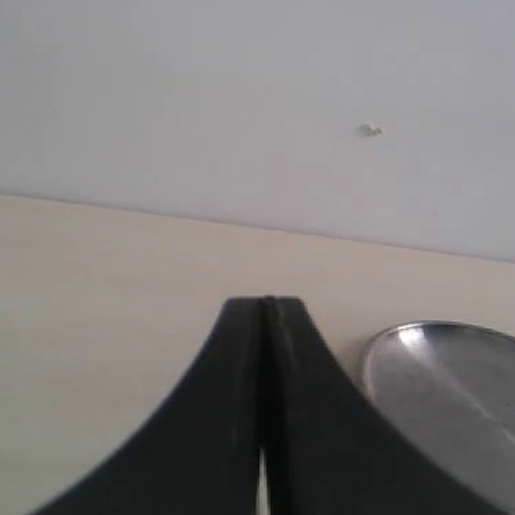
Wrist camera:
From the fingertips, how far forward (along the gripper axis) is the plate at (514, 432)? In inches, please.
10.5 inches
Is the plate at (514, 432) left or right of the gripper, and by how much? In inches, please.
Right by 6.6 inches
